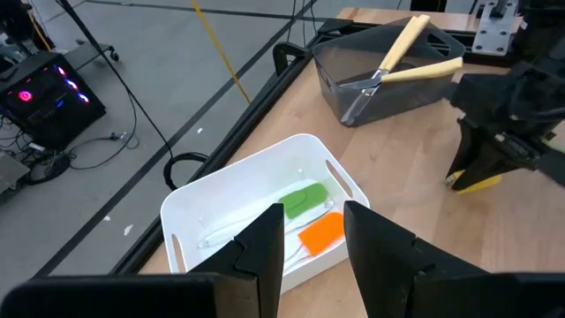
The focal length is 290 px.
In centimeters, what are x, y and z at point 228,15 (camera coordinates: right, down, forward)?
(-59.4, -153.3, 297.9)

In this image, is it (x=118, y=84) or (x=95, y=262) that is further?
(x=118, y=84)

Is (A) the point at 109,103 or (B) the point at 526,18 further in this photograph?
(A) the point at 109,103

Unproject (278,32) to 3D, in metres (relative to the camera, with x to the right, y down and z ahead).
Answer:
(-0.056, -1.156, 2.542)

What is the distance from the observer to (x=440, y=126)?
425 millimetres

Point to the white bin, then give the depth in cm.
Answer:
[222,199], 35.7 cm

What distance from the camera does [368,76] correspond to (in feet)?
1.736

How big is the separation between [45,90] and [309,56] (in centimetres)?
207.9

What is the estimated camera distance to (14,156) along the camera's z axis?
6.209 feet

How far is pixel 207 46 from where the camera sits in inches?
102.57

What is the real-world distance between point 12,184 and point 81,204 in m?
0.540

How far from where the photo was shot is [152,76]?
242.8 cm

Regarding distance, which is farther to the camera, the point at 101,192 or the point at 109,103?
the point at 109,103

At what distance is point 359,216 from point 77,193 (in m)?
2.037

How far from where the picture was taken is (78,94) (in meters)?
2.032

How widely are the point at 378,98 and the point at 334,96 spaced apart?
0.216 ft

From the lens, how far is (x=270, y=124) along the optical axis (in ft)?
1.601

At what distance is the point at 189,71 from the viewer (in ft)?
7.796
